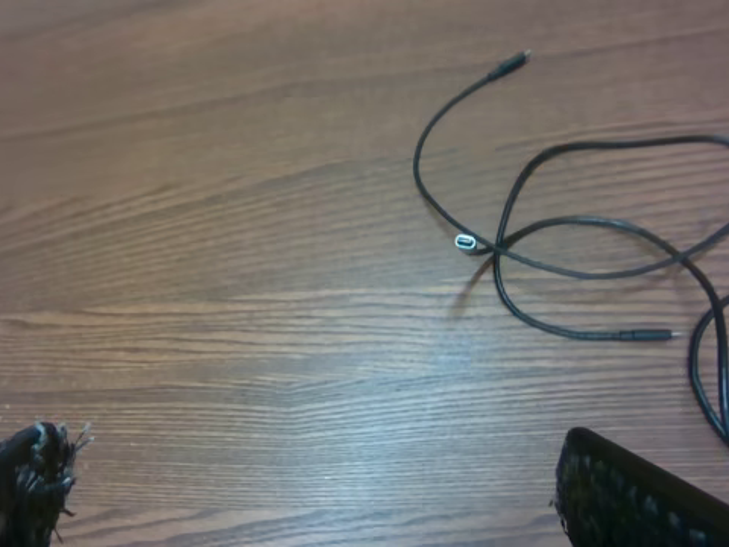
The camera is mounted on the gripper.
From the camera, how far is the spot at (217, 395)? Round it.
That's 38 centimetres.
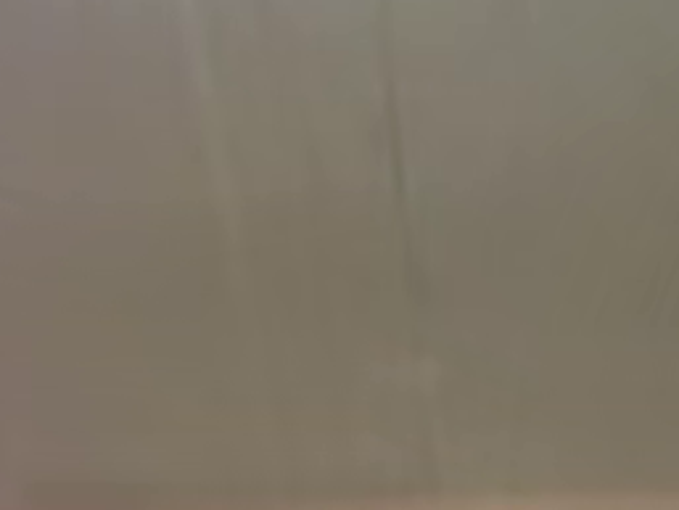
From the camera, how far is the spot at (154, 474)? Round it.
That's 79 centimetres.
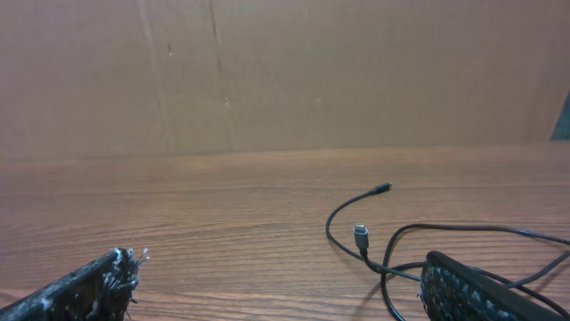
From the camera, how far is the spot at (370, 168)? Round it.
That's 53 centimetres.
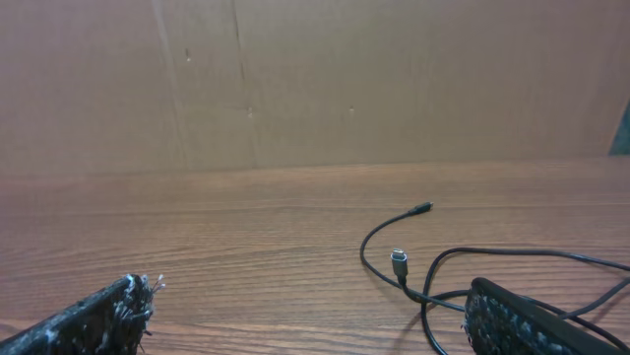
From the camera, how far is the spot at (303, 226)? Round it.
That's 45 centimetres.
